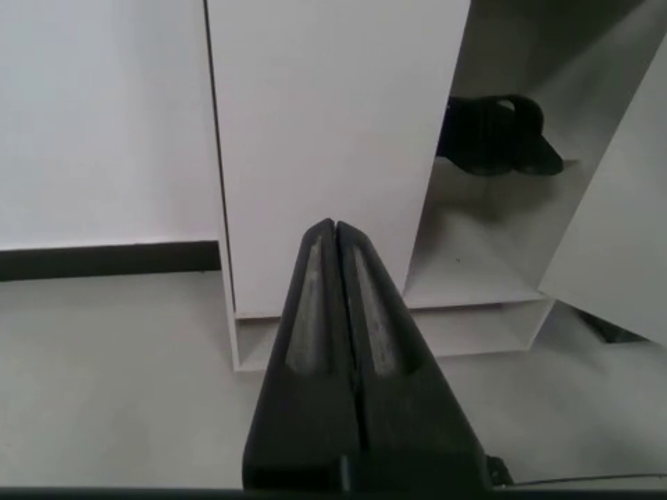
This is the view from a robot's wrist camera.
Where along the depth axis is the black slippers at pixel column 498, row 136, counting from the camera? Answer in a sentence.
The black slippers at pixel column 498, row 136 sit about 73.0 cm away.
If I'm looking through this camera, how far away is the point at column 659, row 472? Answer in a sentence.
The point at column 659, row 472 sits about 78.6 cm away.
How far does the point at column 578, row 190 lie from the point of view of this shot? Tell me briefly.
73.9 cm from the camera.
